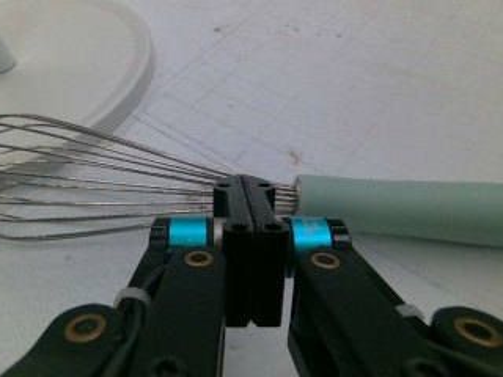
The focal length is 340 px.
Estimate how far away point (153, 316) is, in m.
0.055
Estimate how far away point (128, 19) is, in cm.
26.7
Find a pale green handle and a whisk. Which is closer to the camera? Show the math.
Pale green handle: at (477, 214), depth ≈ 13.2 cm
Whisk: at (46, 179), depth ≈ 18.8 cm
Depths: 13.2 < 18.8
Closer: pale green handle
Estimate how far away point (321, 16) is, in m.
0.260
